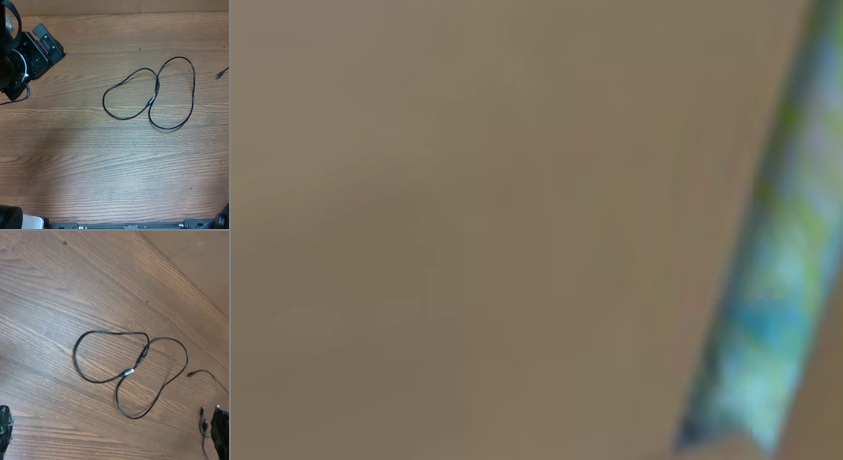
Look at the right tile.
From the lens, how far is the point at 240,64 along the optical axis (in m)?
0.340

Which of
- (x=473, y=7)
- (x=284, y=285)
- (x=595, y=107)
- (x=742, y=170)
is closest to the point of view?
(x=473, y=7)

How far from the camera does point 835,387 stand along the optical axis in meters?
0.624

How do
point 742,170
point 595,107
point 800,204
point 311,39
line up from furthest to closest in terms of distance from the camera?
point 800,204, point 742,170, point 595,107, point 311,39

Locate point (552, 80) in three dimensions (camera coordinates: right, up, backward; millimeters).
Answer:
(8, 70, -421)

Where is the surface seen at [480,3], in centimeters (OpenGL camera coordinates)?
(-2.3, 9.4, -37.7)

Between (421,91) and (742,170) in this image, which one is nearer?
(421,91)

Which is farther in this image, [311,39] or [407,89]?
[407,89]

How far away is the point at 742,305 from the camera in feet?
2.081

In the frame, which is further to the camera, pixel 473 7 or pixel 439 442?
pixel 439 442

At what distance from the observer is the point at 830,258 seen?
0.602 meters

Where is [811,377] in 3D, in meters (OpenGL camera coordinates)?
(0.204, -0.108, -0.646)

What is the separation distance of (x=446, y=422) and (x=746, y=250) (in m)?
0.229

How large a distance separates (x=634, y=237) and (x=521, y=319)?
0.265 ft

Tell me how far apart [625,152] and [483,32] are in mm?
121

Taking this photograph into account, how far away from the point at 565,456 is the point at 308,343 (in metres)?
0.249

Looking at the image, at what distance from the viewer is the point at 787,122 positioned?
0.534 meters

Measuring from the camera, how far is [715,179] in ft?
1.722

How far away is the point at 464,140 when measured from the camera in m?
0.415

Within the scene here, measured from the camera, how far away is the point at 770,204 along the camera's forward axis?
57.7 cm

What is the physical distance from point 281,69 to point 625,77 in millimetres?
171

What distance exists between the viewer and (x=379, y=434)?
50.6 cm

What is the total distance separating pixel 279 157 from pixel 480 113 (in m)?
0.093
